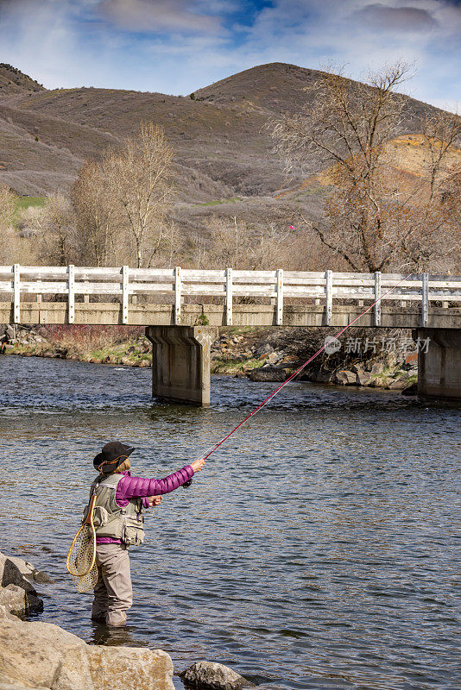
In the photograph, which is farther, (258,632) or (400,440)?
(400,440)

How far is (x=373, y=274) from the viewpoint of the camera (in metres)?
27.9

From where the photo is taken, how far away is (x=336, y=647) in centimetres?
805

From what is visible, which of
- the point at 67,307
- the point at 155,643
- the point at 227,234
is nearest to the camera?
the point at 155,643

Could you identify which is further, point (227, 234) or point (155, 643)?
point (227, 234)

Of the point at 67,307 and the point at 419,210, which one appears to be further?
the point at 419,210

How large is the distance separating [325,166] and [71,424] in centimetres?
2117

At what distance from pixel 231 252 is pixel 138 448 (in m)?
34.7

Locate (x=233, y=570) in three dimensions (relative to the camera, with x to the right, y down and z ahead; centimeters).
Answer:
(4, 266, 1030)

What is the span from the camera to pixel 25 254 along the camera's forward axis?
2621 inches

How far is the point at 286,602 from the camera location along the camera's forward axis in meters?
9.28

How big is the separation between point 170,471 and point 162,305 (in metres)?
10.2

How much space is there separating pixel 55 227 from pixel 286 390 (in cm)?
3215

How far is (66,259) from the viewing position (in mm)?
59625

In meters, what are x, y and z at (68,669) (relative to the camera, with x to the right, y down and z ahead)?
(-1.13, 2.27, 6.12)

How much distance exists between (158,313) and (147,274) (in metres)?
1.21

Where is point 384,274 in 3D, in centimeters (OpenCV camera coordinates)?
(488, -223, 2772)

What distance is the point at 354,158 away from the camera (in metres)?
35.8

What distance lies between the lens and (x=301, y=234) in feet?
187

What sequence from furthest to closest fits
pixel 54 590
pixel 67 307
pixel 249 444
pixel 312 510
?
pixel 67 307, pixel 249 444, pixel 312 510, pixel 54 590

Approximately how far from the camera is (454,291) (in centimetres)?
2966

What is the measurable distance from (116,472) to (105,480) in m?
0.12

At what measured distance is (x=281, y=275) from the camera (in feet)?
87.6
